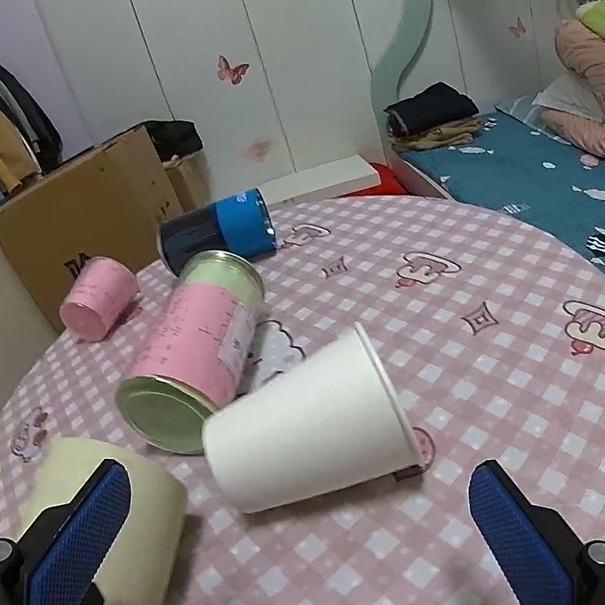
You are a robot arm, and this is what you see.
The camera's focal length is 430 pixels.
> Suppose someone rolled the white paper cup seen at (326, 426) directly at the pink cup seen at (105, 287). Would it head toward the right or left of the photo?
left
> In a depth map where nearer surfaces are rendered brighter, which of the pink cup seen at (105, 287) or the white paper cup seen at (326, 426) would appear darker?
the pink cup
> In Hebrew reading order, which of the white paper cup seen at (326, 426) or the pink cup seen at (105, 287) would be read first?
the white paper cup
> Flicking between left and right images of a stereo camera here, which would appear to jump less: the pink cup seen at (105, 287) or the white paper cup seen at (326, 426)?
the pink cup
